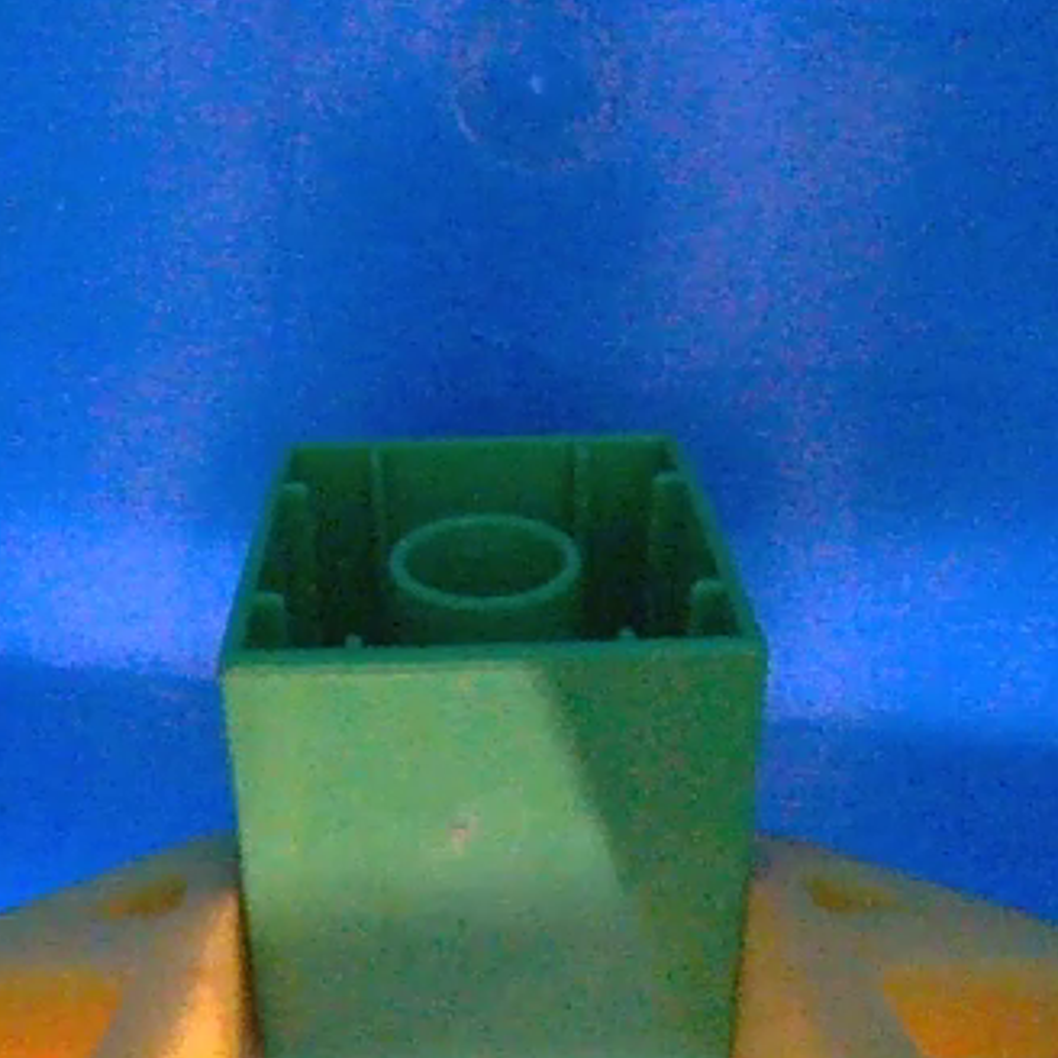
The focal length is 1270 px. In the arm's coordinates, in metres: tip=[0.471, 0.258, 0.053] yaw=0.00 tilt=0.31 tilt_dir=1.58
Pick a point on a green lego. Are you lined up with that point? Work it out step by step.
Green lego: pixel (488, 772)
Spot straight below the gripper: (494, 898)
Gap right in the image ~ 0.000 m
Gap up in the image ~ 0.016 m
Image right, in the arm's axes = (cos(yaw), sin(yaw)) = (cos(0.00), sin(0.00)) = (1.000, 0.000)
Image up, in the arm's axes = (-sin(yaw), cos(yaw)) = (0.000, 1.000)
Move = gap right * image right + gap up * image up = 0.000 * (1.000, 0.000) + 0.016 * (0.000, 1.000) = (0.000, 0.016) m
New position = tip + move = (0.471, 0.258) + (0.000, 0.016) = (0.471, 0.274) m
Length of the move = sqrt(0.000**2 + 0.016**2) = 0.016 m
Lined up (within 0.02 m)? 0.016 < 0.02, so yes
